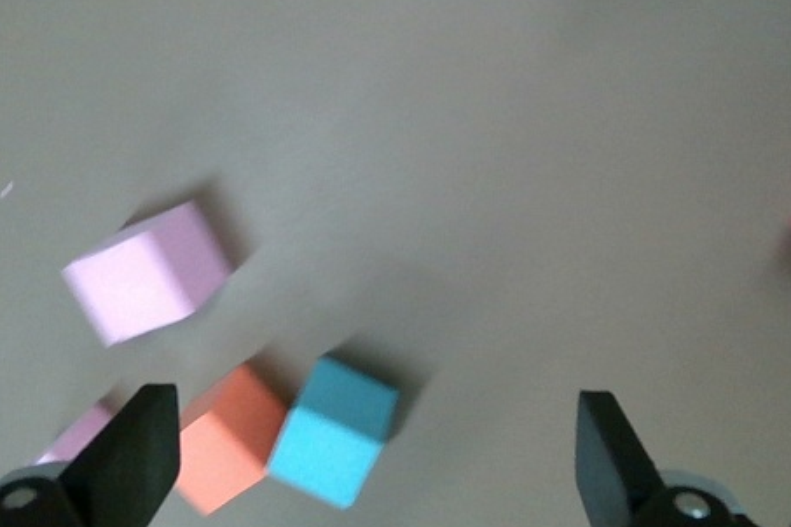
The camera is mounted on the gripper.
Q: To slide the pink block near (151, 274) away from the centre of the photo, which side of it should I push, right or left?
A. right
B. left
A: A. right
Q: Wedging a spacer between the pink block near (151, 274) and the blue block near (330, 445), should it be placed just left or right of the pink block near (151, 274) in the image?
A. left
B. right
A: B. right
